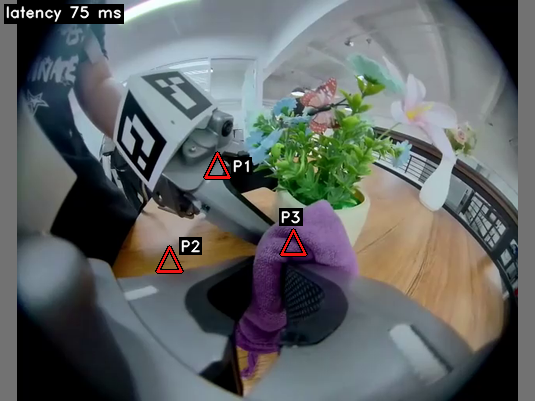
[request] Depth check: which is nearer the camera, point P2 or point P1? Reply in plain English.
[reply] Point P1 is nearer.
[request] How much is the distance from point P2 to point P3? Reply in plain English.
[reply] Straight line: 0.169m.
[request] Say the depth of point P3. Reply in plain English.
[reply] That's 0.091m.
